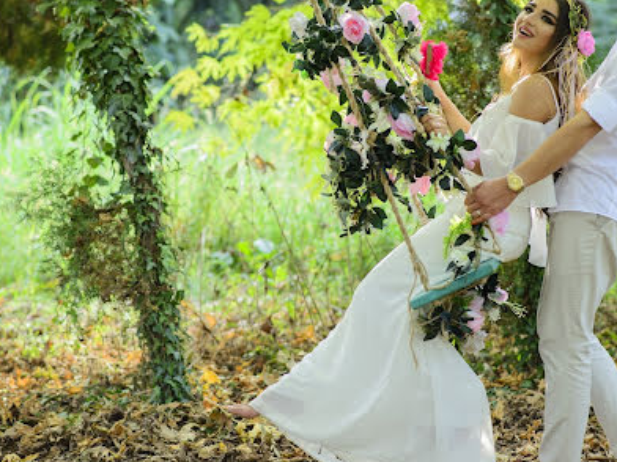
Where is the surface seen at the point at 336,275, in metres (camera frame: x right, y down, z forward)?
(0.20, 0.32, 15.36)

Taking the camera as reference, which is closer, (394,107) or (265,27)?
(394,107)

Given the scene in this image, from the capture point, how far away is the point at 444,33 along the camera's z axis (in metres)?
11.0

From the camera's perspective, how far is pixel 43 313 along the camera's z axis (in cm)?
1471

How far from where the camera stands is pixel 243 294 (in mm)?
15204

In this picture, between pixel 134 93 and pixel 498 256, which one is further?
pixel 134 93

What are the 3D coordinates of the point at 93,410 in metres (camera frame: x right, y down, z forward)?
(-1.01, 0.84, 10.08)

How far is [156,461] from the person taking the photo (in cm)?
872

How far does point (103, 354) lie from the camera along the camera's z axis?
41.1 feet

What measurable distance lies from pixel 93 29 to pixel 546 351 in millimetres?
3303

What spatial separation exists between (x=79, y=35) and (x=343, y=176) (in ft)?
9.79

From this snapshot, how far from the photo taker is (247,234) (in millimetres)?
17870

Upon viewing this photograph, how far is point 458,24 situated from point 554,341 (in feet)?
13.6

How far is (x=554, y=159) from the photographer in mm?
6765

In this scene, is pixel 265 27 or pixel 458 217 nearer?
pixel 458 217

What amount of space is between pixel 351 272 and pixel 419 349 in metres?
6.24

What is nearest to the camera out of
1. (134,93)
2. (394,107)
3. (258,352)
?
(394,107)

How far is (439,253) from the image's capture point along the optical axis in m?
7.29

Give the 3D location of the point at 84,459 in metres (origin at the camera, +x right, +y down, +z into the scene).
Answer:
(-0.92, 0.94, 8.79)

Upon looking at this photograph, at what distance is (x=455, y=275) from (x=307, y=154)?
23.2 ft

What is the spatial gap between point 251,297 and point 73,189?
16.8ft

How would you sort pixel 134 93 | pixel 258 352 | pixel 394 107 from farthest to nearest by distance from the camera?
1. pixel 258 352
2. pixel 134 93
3. pixel 394 107

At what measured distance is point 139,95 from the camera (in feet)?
32.1
